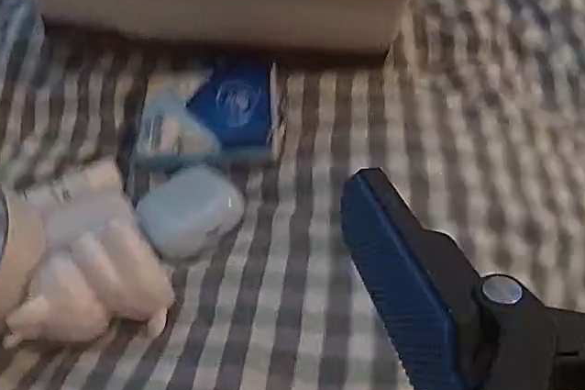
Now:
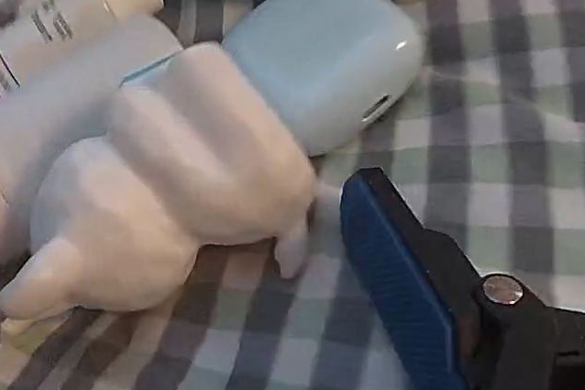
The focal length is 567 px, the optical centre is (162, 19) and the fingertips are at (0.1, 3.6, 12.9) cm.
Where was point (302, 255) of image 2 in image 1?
[163, 326]
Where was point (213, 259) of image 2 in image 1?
[116, 323]
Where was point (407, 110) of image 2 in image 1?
[242, 232]
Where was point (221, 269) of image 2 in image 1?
[131, 325]
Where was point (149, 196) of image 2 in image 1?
[83, 282]
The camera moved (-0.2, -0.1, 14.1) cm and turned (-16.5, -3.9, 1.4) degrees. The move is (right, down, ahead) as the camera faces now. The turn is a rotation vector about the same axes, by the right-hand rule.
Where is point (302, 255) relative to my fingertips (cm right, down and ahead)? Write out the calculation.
Same point in image 1: (163, 326)
Lens distortion: too large to triangulate
Depth ≈ 11.0 cm
Right of the camera ≈ 2.9 cm
Down from the camera ≈ 5.0 cm
From the fingertips = (right, down, depth) - fingertips = (2.9, 5.0, 11.0) - (0.1, 3.6, 12.9) = (2.8, 1.4, -1.9) cm
Between the fingers? maybe
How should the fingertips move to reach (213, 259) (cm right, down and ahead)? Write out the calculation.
Same point in image 1: (116, 323)
Lens distortion: too large to triangulate
Depth ≈ 12.2 cm
Right of the camera ≈ 1.2 cm
Down from the camera ≈ 5.5 cm
From the fingertips = (right, down, depth) - fingertips = (1.2, 5.5, 12.2) - (0.1, 3.6, 12.9) = (1.1, 1.9, -0.7) cm
Between the fingers? maybe
